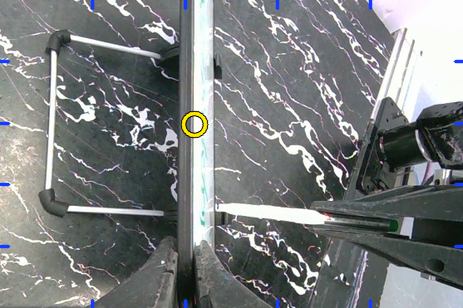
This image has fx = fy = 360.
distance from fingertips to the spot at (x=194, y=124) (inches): 2
